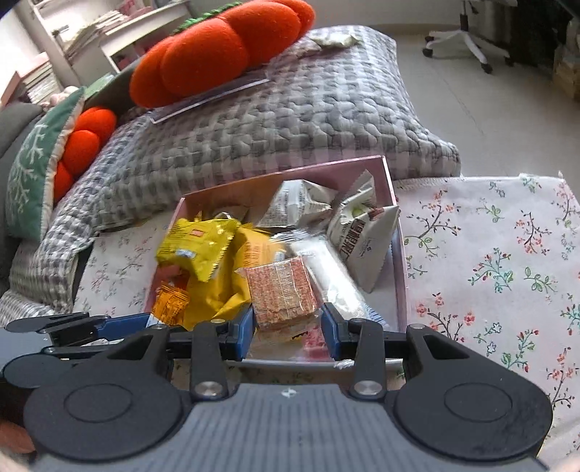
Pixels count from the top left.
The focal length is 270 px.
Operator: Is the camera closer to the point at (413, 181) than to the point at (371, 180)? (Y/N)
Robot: N
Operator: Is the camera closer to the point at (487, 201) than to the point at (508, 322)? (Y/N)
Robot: N
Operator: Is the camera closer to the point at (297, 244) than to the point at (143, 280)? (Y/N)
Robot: Y
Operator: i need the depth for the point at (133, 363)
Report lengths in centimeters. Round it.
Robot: 6
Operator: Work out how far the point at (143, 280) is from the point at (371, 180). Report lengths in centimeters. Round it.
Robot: 31
